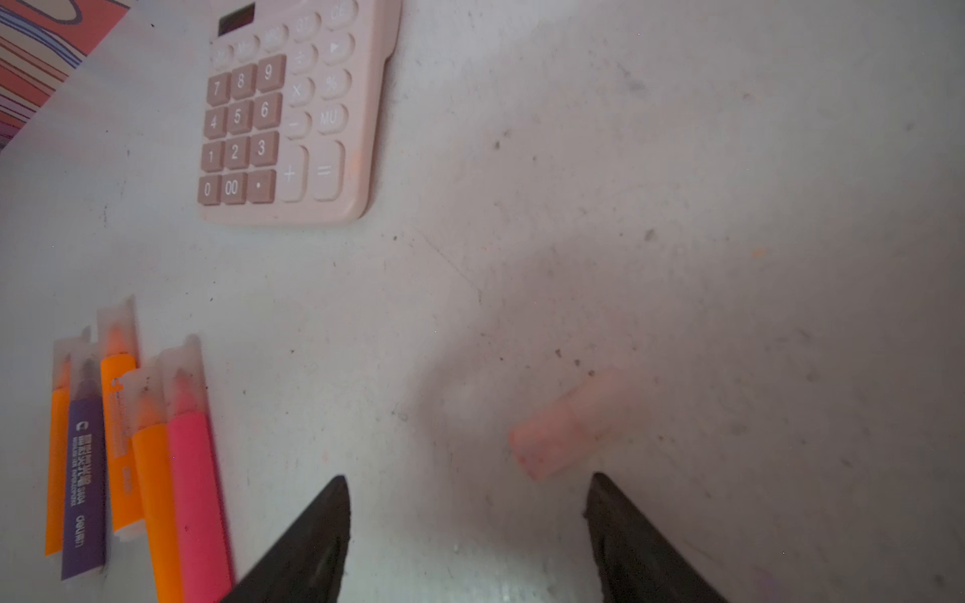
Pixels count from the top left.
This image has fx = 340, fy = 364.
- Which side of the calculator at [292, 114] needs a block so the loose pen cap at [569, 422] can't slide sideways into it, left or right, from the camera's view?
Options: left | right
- right
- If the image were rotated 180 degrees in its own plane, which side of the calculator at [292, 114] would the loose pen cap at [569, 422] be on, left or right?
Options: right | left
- left
